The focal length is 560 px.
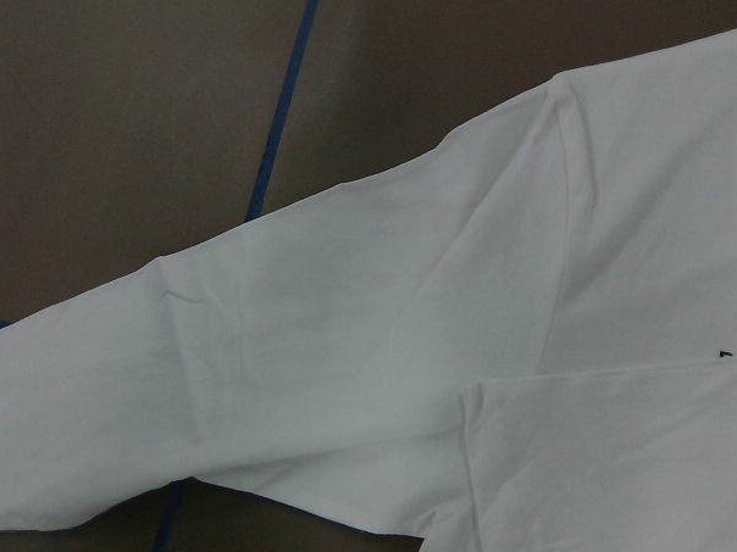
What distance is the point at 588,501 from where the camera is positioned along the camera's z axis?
0.846 feet

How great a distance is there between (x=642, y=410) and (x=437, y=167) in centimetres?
17.1

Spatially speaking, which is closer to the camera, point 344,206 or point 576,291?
point 576,291

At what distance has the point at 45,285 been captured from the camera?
0.430 metres

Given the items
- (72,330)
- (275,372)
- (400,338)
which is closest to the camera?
(400,338)

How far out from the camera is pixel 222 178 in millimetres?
395

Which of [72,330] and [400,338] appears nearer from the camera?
[400,338]

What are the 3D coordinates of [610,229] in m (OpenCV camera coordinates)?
(0.125, -0.024, 0.290)

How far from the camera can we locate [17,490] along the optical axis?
0.380 metres

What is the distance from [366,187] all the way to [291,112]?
87 millimetres

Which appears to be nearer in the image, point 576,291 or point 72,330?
point 576,291

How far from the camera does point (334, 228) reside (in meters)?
0.349

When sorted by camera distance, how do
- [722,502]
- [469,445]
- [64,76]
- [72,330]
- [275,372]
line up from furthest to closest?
[64,76], [72,330], [275,372], [469,445], [722,502]

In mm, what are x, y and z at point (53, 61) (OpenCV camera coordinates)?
(-281, -192, 505)

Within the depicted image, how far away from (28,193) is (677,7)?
485 millimetres

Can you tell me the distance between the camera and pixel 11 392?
41.2cm

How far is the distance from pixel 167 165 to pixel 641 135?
1.037ft

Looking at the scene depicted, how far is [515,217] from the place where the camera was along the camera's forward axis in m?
0.310

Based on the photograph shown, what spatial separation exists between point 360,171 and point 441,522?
207mm

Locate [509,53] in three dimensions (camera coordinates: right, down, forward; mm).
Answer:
(85, -135, 340)

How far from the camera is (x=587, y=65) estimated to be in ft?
1.051

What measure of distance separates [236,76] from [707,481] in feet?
1.256

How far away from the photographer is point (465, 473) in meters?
0.282
